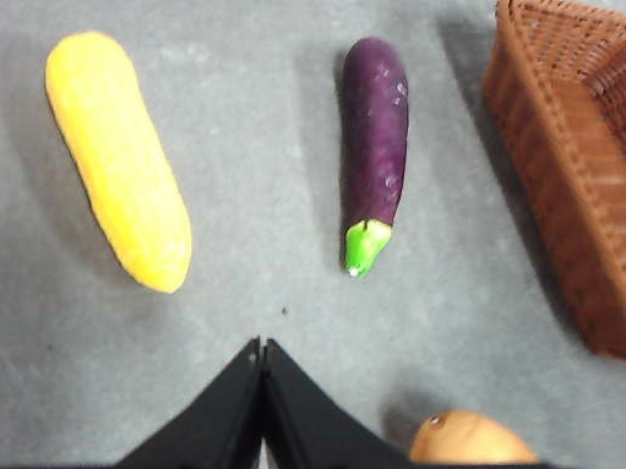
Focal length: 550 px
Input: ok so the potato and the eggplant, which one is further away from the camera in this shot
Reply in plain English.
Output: Comparing how far the potato and the eggplant are from the camera, the farther is the eggplant.
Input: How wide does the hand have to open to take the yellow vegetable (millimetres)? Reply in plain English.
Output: The width across the yellow vegetable works out to 40 mm.
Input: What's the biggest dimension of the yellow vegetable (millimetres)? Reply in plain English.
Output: At its longest, the yellow vegetable measures roughly 137 mm.
